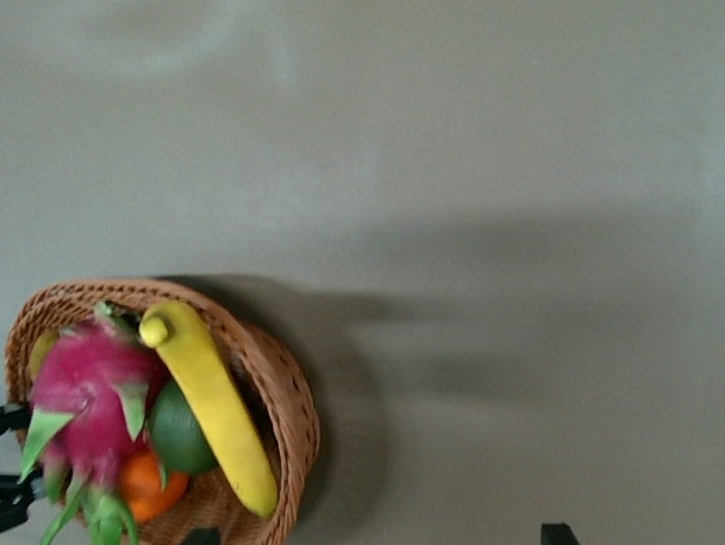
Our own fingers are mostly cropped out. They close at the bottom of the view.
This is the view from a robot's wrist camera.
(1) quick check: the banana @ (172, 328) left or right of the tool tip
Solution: left
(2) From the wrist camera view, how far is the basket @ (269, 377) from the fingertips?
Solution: about 23.0 cm
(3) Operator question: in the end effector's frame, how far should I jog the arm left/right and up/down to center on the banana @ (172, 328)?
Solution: left: 17.1 cm, up: 3.9 cm
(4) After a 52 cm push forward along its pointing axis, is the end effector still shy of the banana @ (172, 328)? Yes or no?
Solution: no
